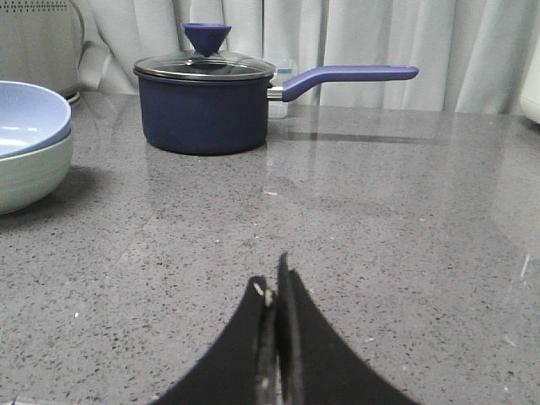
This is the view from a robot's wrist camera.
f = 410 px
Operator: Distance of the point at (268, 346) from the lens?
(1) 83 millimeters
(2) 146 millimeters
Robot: (1)
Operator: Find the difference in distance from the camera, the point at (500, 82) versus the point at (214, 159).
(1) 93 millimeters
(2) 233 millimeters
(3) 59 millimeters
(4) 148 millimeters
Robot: (2)
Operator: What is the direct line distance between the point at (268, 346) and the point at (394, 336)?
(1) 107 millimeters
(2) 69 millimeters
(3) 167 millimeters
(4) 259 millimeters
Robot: (3)
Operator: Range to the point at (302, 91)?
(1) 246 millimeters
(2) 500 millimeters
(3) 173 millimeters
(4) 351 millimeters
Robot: (2)
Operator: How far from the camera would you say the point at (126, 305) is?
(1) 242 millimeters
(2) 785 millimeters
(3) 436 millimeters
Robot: (1)
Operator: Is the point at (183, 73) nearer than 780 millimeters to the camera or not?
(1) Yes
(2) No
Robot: (1)
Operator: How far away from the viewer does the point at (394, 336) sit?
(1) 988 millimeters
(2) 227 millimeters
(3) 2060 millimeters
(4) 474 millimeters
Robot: (2)
